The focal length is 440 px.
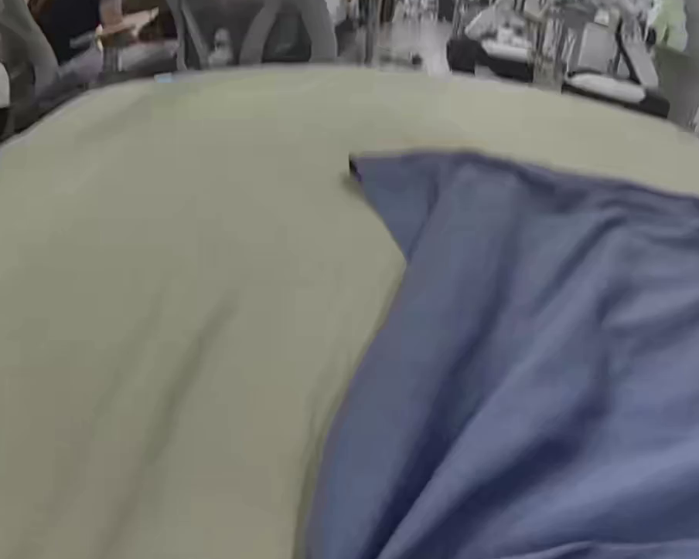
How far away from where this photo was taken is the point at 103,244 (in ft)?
1.084

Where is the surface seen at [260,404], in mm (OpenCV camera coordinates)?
(-42, 57, 197)

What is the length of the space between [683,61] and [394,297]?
12.037 feet

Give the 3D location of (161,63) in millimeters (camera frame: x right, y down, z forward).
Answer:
(-660, -781, 1379)

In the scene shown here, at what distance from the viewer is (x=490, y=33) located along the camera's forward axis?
3.182 metres

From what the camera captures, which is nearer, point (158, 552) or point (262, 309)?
point (158, 552)

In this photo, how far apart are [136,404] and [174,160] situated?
34.9 cm

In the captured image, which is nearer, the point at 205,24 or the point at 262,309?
the point at 262,309

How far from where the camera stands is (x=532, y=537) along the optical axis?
13.7 cm

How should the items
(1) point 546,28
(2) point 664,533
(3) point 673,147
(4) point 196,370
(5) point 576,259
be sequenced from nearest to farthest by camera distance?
(2) point 664,533 → (4) point 196,370 → (5) point 576,259 → (3) point 673,147 → (1) point 546,28

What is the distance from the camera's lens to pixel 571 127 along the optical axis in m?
0.637

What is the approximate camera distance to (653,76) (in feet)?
7.494

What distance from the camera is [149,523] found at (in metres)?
0.148

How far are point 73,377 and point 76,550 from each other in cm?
10.4

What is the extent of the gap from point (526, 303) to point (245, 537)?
0.646 ft

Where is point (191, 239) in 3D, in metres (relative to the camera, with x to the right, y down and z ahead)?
(-0.119, -0.034, 0.325)

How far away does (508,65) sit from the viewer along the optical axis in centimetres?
310.6

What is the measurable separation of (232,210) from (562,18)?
3.815m

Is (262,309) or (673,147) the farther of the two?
(673,147)

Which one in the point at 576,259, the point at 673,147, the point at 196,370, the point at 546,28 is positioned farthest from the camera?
the point at 546,28

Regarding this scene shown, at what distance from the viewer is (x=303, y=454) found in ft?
0.574

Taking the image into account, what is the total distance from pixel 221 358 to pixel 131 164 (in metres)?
0.370

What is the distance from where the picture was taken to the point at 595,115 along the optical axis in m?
0.753
